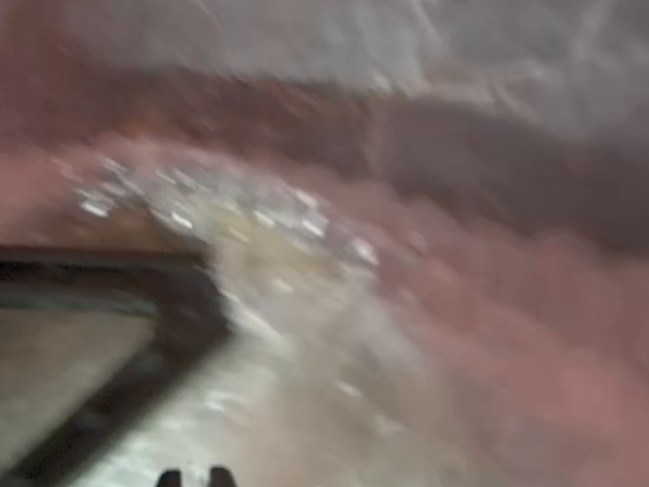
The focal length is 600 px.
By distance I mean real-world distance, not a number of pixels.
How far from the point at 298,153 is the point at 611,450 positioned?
0.222 ft

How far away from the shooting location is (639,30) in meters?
0.098

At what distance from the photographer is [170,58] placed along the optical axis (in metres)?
0.138

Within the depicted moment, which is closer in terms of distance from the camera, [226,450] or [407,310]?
[407,310]

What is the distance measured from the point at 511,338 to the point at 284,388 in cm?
4.5

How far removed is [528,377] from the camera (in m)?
0.108

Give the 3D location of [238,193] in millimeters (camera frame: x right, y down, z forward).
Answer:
(-20, -11, 131)

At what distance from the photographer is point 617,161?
100 millimetres

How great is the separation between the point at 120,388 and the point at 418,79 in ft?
0.256

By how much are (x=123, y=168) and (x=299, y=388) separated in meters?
0.067

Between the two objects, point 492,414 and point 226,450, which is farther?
point 226,450

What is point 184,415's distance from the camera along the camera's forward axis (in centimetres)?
14.1

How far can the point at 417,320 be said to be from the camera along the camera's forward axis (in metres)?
0.115

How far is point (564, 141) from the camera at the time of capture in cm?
10.3

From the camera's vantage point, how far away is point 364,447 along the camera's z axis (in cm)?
12.2

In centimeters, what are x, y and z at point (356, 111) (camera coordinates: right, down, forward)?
(0.5, -2.4, 11.8)

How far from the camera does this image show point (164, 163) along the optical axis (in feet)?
0.462

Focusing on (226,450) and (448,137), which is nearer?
(448,137)

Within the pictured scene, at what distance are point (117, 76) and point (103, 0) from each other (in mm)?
21

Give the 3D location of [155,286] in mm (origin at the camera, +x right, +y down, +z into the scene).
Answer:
(-35, 8, 120)

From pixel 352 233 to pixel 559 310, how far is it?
0.036m
